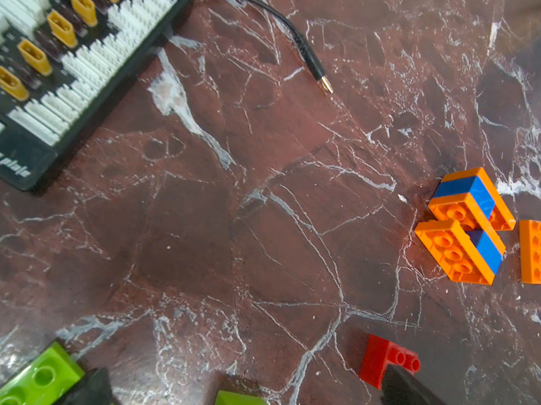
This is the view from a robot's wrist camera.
Q1. Is pixel [226, 34] farther from the camera than the black charging board at [18, 68]?
A1. yes

Q2. dist pixel [450, 172] to the long lime brick at [35, 386] (cm)? Reply in plain English.
A2. The straight-line distance between pixel [450, 172] and the long lime brick at [35, 386] is 34.7 cm.

Q3. Which of pixel [450, 172] and the long lime brick at [35, 386] is at the greater distance from the camera? Reply in plain English.
A3. In terms of distance to the camera, between pixel [450, 172] and the long lime brick at [35, 386] the larger belongs to pixel [450, 172].

Q4. How much extra depth does pixel [349, 314] have over pixel [122, 333] (cm)? Reply in plain English.
A4. With pixel [122, 333] set to zero depth, pixel [349, 314] sits at 7.3 cm.

Q5. Is pixel [55, 162] set back farther from the camera than pixel [214, 111]?
A5. no

Q6. Report the depth value at pixel [221, 304]. Give it in cm. Reply in plain English.
A6. The camera sees pixel [221, 304] at a depth of 17.0 cm.

